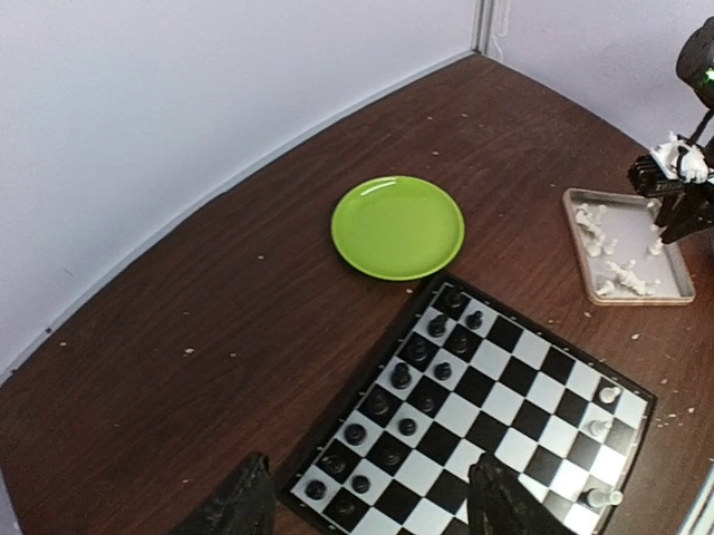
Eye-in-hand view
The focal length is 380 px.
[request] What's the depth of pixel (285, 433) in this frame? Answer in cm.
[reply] 33.1cm
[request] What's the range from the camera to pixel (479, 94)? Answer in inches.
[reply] 23.1in
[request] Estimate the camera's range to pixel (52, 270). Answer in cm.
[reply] 38.4cm
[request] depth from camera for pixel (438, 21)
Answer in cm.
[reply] 59.0cm
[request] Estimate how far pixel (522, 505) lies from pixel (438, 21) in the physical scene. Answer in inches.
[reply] 29.8in
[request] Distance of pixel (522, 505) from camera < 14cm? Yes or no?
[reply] yes
